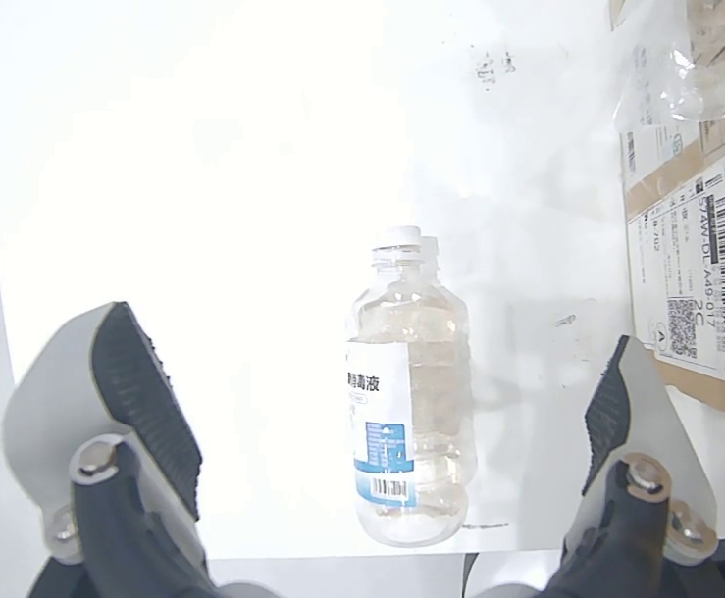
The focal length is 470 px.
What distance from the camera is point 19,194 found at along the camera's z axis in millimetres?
379

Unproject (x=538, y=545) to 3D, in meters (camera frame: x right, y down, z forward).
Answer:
(0.116, 0.162, 0.294)

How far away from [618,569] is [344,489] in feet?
0.916

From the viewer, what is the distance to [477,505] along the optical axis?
305 millimetres

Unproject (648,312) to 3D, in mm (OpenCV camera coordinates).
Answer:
(158, 7, 249)

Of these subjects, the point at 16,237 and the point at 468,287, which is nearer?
the point at 468,287

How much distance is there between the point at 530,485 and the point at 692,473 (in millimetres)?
231

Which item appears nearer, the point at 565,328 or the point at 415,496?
the point at 415,496

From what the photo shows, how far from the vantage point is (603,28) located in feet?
0.925

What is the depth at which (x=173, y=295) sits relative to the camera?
35.1 centimetres

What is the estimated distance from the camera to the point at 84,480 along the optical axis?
0.078 meters

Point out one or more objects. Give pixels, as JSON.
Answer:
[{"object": "clear bottle", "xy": [405, 403]}]

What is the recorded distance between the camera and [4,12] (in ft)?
1.245

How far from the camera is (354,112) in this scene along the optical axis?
0.318m

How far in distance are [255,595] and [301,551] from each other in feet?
1.004

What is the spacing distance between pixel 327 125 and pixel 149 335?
0.202 m

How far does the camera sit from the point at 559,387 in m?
0.292

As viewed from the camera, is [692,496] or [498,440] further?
[498,440]
